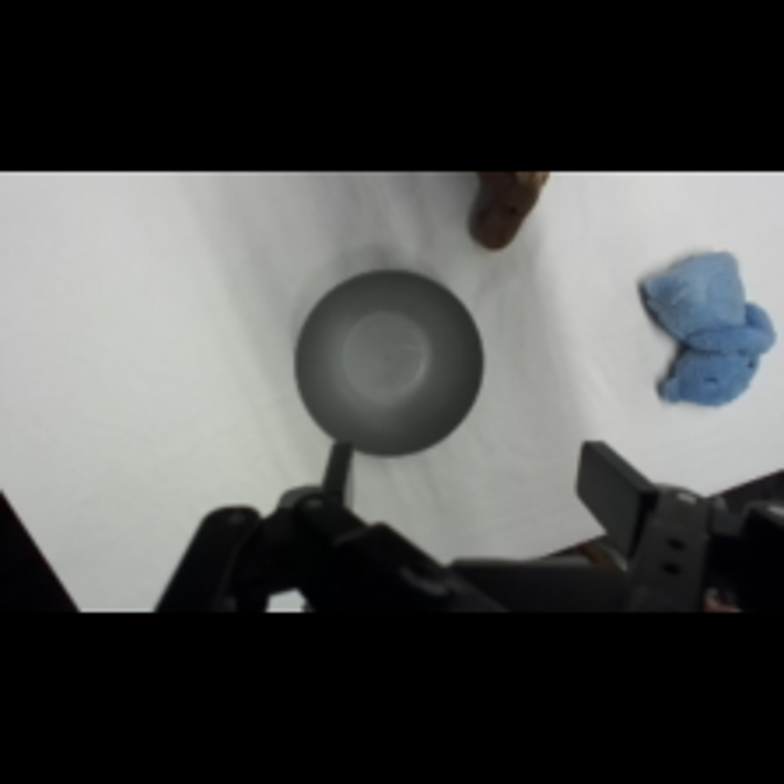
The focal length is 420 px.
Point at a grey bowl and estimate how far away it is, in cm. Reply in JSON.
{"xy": [386, 362], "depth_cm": 44.9}
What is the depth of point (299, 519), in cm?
10.2
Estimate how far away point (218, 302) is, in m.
0.438
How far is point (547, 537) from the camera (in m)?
0.502
